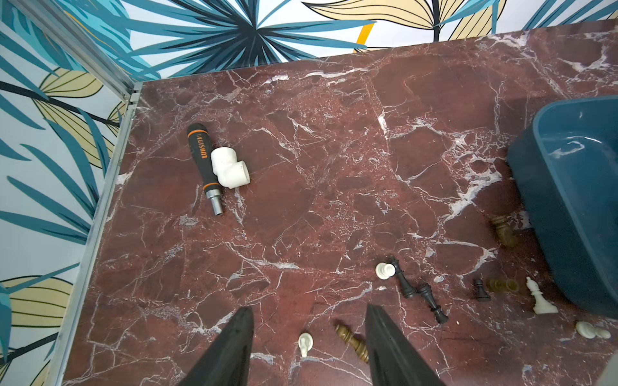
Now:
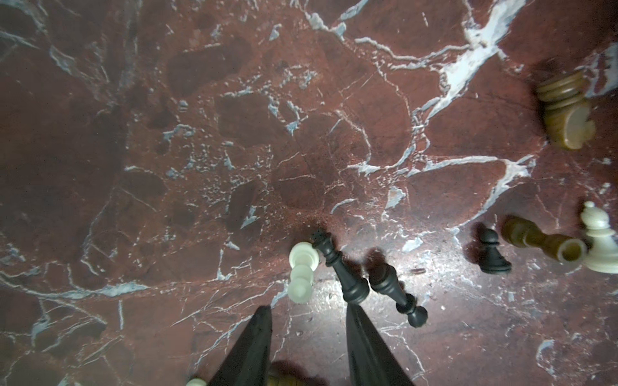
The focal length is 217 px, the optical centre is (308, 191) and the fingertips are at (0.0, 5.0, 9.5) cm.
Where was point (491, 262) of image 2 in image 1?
[481, 295]
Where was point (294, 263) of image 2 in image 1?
[379, 272]
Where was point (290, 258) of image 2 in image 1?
[376, 269]
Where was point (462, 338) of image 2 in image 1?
[471, 348]
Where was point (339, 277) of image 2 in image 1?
[401, 284]
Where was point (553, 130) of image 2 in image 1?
[500, 237]
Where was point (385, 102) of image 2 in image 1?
[425, 211]
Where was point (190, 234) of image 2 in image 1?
[328, 246]
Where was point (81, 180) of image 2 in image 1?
[288, 211]
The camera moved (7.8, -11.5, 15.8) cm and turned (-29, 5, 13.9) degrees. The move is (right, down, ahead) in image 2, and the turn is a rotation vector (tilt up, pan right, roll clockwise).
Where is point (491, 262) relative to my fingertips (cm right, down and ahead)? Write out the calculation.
Same point in image 1: (481, 295)
Lens distortion: small
With the camera's turn undone = (481, 295) rotated by (29, -5, -13.9) degrees = (449, 140)
Disparity in y = 140 − 262 = -122 px
Pixels from centre = 140 − 191 = -51 px
Depth = (focal length × move down − pixels from centre × move ahead) ÷ disparity = (217 × (-11.5) − (-51) × 15.8) ÷ (-122) = (-2495.5 − (-805.8)) ÷ (-122) = -1689.7 ÷ (-122) = 13.8 cm
Right of the camera ≈ 11.7 cm
Down from the camera ≈ 4.3 cm
Offset = (right, down, depth) − fingertips = (11.7, 4.3, 13.8) − (0.0, 5.0, 9.5) = (11.7, -0.7, 4.3) cm
Between the fingers? no
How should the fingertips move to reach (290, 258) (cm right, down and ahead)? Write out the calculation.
Same point in image 1: (376, 269)
Lens distortion: small
With the camera's turn undone = (376, 269) rotated by (29, -5, -13.9) degrees = (356, 141)
Disparity in y = 141 − 258 = -117 px
Pixels from centre = 141 − 191 = -50 px
Depth = (focal length × move down − pixels from centre × move ahead) ÷ disparity = (217 × (-11.5) − (-50) × 15.8) ÷ (-117) = (-2495.5 − (-790)) ÷ (-117) = -1705.5 ÷ (-117) = 14.6 cm
Right of the camera ≈ -1.2 cm
Down from the camera ≈ 4.2 cm
Offset = (right, down, depth) − fingertips = (-1.2, 4.2, 14.6) − (0.0, 5.0, 9.5) = (-1.2, -0.8, 5.1) cm
Between the fingers? no
